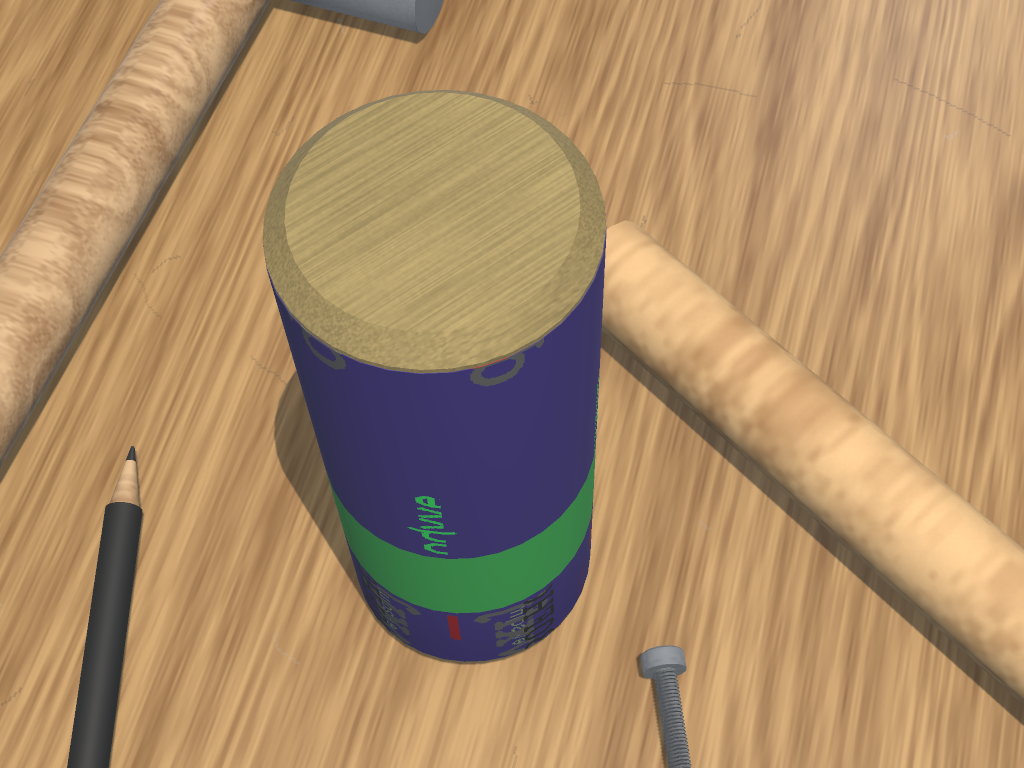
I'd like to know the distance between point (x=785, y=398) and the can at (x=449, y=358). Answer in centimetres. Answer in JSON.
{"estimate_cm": 13.6}
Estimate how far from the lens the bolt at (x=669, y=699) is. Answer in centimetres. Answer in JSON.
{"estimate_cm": 32.1}
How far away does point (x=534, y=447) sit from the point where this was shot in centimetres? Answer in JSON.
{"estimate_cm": 25.0}
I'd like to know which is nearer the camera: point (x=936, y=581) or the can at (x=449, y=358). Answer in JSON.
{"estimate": "can at (x=449, y=358)"}
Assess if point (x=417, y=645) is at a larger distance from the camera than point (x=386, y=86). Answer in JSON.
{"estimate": false}
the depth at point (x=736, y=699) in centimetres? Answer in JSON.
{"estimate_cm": 32.7}
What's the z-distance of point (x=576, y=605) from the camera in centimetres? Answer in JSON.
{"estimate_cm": 33.9}
